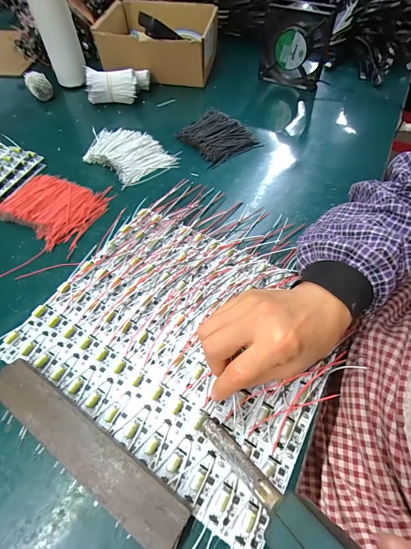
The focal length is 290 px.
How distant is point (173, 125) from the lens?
0.574 meters

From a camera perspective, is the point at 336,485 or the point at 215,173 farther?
the point at 215,173

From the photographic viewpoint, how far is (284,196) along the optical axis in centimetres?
41.4

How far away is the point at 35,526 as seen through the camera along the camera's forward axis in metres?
0.218

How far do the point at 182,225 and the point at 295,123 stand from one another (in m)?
0.307

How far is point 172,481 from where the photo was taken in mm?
229

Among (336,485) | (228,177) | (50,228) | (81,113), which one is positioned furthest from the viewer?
(81,113)

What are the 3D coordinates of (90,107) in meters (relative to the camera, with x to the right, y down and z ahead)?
(-0.230, -0.333, 0.582)

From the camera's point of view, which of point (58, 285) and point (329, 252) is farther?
point (58, 285)

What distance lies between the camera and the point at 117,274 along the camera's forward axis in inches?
13.52

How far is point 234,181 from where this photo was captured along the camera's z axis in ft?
1.444

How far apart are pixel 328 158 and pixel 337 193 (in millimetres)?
83

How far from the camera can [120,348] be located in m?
0.292

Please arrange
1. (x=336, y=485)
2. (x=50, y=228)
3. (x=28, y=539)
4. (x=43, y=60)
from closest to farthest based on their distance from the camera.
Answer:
(x=28, y=539), (x=336, y=485), (x=50, y=228), (x=43, y=60)

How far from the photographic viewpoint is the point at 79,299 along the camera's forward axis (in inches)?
12.71

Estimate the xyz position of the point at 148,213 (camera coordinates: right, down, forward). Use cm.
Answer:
(-7.8, -8.3, 39.8)

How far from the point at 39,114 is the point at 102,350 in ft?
1.717

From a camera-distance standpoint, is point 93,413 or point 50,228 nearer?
point 93,413

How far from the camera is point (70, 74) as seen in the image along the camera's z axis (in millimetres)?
611

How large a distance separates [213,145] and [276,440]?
1.358 feet

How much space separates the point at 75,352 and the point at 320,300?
9.36 inches

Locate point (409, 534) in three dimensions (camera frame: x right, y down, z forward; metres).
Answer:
(0.183, 0.233, 0.262)

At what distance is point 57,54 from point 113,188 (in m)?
0.386
